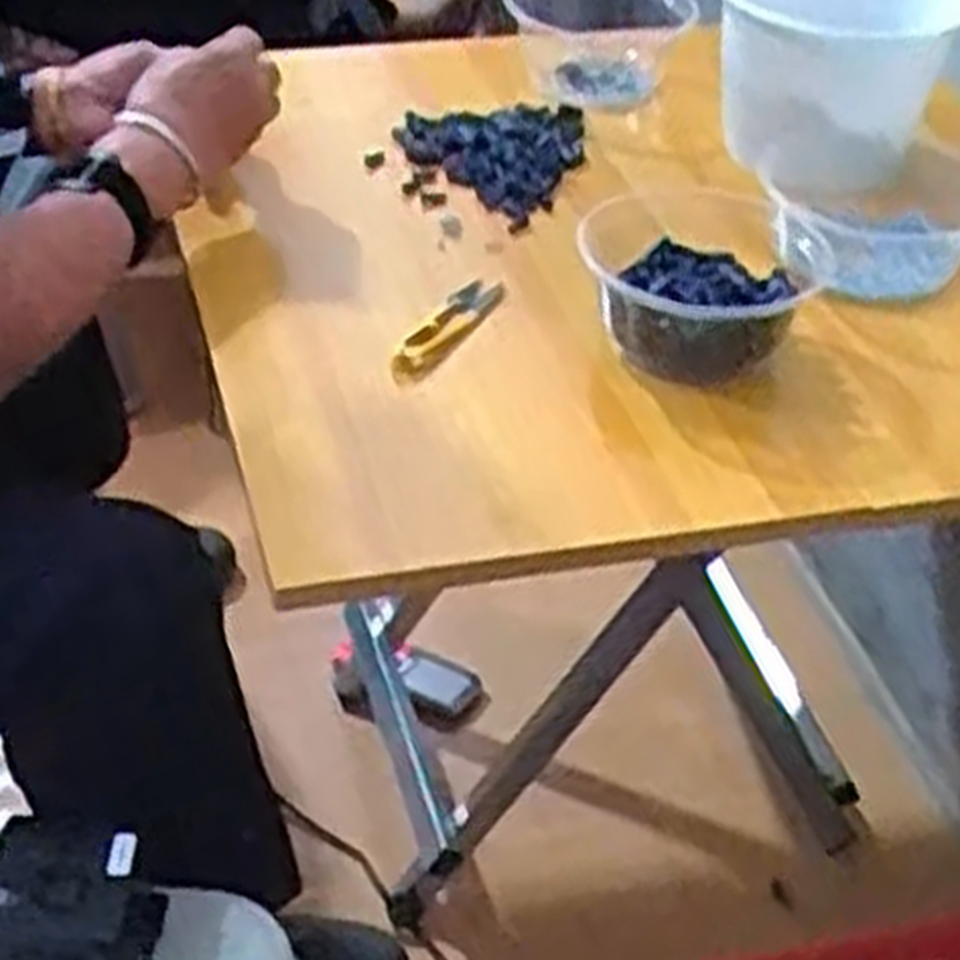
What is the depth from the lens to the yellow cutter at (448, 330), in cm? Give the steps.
Edge pixels: (396, 374), (499, 281)
Real size across the line of sight ≈ 8.1 cm
Size in pixels = √((499 − 396)² + (374 − 281)²) = 139 px
Focal length ≈ 1570 px
Distance = focal length × real size ÷ size in pixels = 1570 × 8.1 ÷ 139 = 91.5 cm
